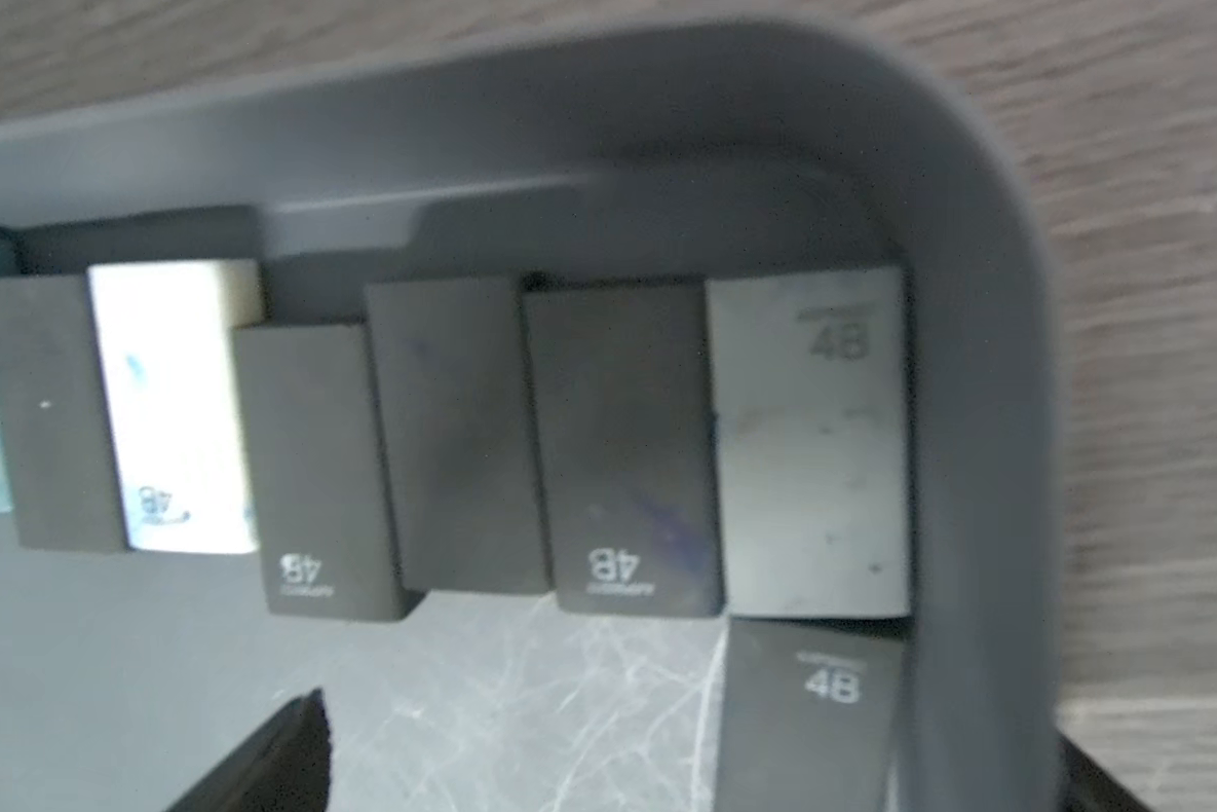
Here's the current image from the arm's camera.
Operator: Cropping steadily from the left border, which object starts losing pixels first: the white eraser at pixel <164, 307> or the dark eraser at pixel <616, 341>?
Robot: the white eraser
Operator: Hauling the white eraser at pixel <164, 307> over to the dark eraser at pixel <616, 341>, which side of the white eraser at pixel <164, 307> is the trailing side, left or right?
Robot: left
